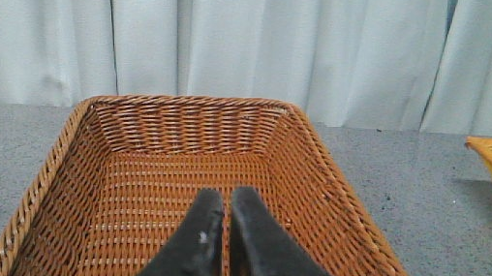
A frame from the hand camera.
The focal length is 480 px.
600 mm forward along the gripper axis — would that still leave it short of the brown basket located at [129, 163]?
Answer:
No.
The brown basket - right of the hand or not?
Answer:
No.
